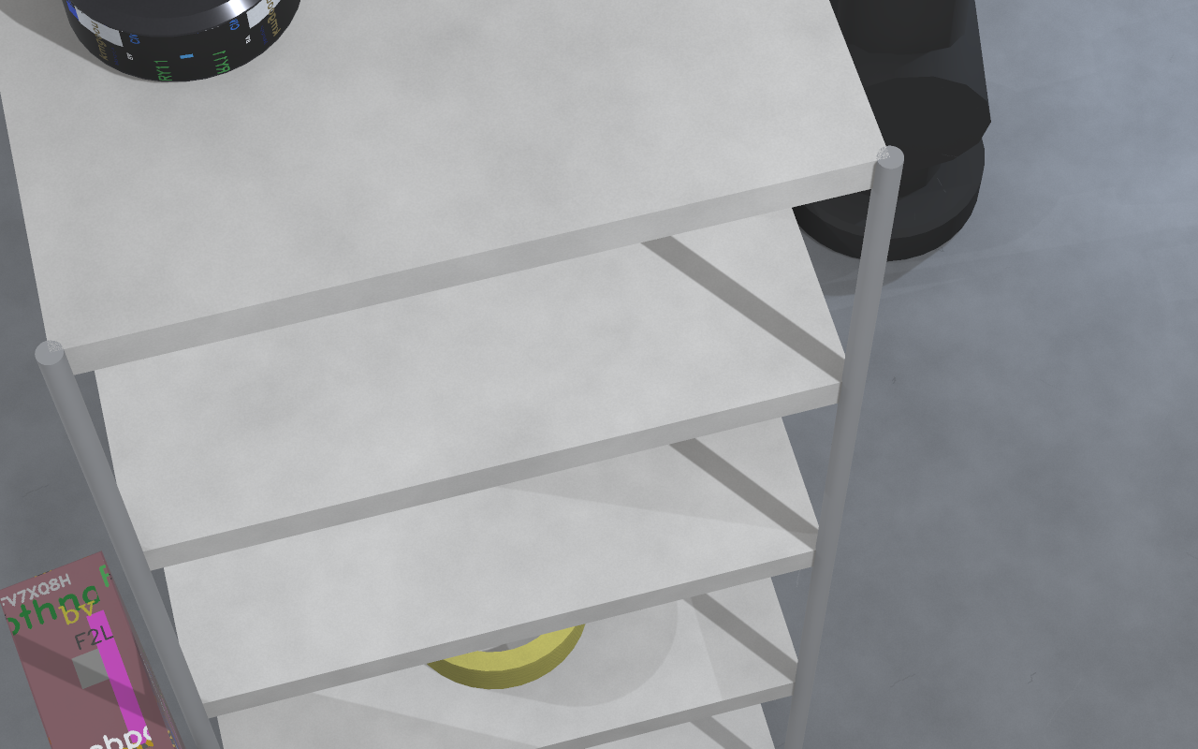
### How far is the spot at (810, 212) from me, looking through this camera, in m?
1.58

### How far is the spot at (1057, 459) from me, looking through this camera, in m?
1.53

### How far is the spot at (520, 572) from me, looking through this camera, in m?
1.14

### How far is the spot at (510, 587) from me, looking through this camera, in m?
1.13

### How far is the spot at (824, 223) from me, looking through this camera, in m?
1.58

